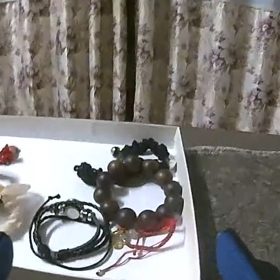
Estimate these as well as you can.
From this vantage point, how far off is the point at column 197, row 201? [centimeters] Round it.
31

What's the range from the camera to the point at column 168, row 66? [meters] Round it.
1.46

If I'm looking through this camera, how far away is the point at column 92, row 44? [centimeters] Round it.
138

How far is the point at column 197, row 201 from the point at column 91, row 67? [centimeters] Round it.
124

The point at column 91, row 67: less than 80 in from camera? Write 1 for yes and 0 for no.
1

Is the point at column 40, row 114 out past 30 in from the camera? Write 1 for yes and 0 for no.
1

